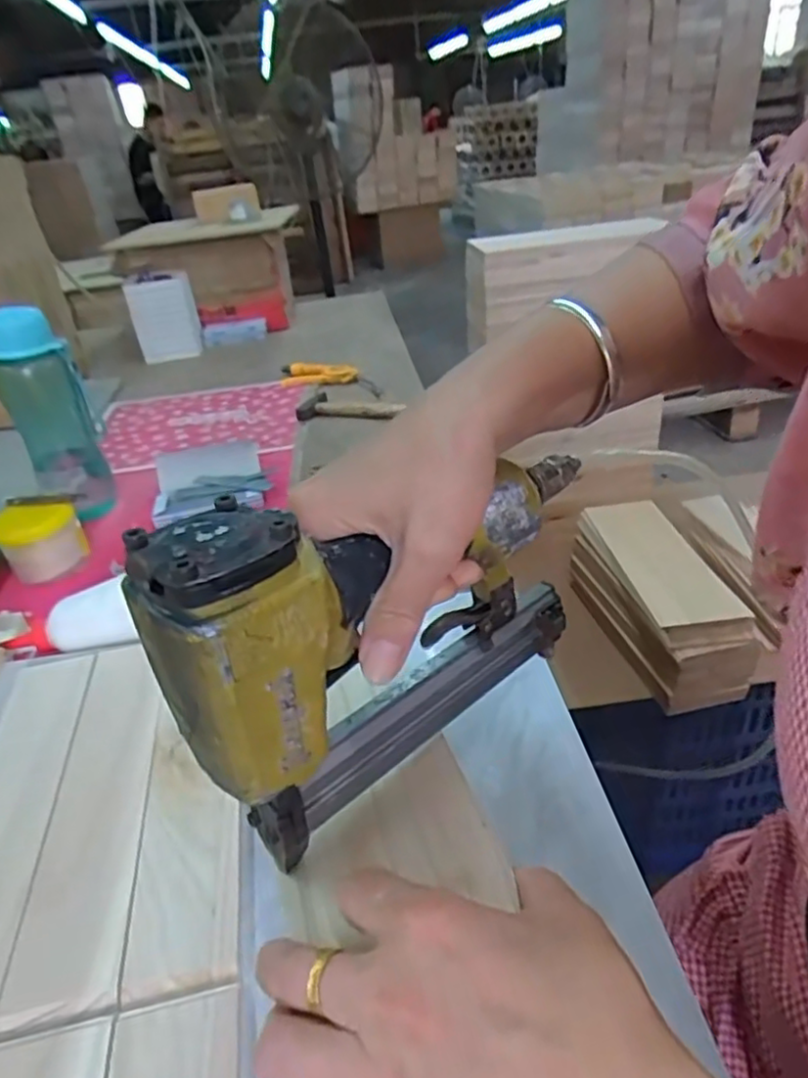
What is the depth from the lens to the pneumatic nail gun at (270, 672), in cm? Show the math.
Opposite edges: (129, 613), (565, 613)
Physical size parallel to the image plane ~ 20.2 cm
Apparent size = 565 - 129 = 436 px
Focal length ~ 670 px
Distance = focal length * physical size / apparent size = 670 * 20.2 / 436 = 31.0 cm
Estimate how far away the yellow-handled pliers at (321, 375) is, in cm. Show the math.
Opposite edges: (282, 373), (360, 374)
Physical size parallel to the image plane ~ 13.0 cm
Apparent size = sqrt((360 - 282)**2 + (374 - 373)**2) = 78 px
Distance = focal length * physical size / apparent size = 670 * 13.0 / 78 = 111.7 cm
